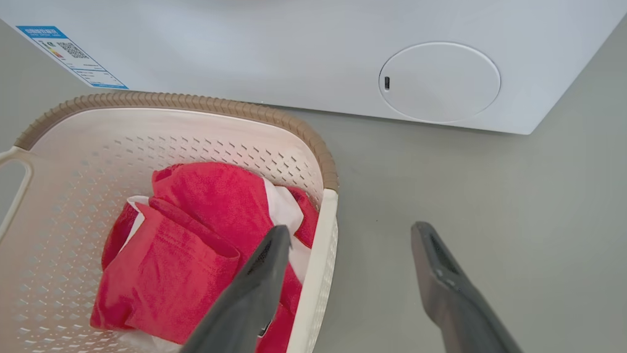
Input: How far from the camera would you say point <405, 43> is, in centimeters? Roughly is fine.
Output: 24
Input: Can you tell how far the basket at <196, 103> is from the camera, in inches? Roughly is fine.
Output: 10
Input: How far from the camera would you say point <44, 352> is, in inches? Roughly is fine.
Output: 10
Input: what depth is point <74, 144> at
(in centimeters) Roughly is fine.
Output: 30
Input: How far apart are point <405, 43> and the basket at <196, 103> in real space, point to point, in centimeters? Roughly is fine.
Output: 17
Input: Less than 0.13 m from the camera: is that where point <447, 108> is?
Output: no
